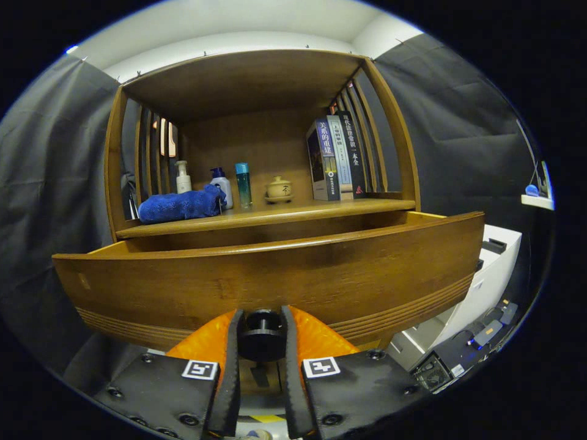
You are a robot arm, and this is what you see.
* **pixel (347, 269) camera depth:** 6.0in
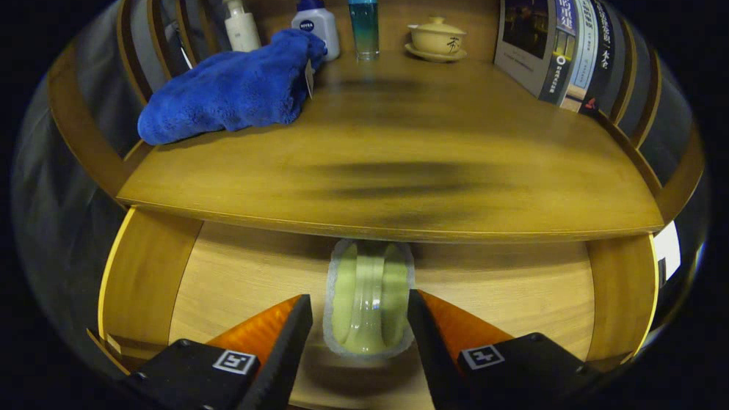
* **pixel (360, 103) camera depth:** 7.2in
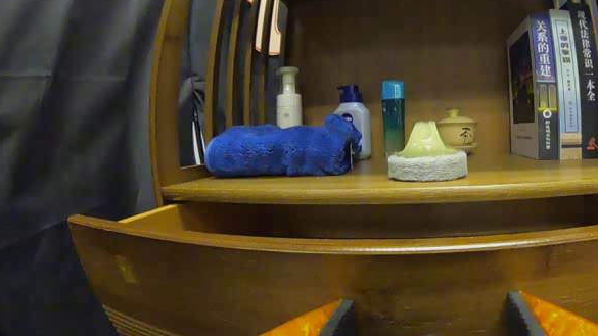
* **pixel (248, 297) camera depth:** 7.0in
